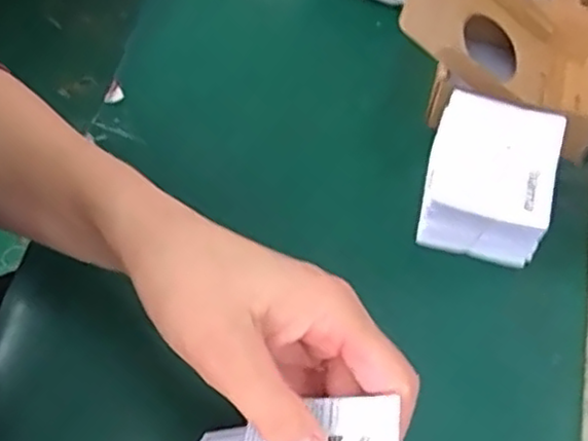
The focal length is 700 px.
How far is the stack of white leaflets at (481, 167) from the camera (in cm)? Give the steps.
Edge pixels: (510, 103), (472, 258)
True size ~ 10.1 cm
Apparent size = sqrt((510 - 472)**2 + (258 - 103)**2) = 160 px
Depth = focal length * true size / apparent size = 700 * 10.1 / 160 = 44.2 cm
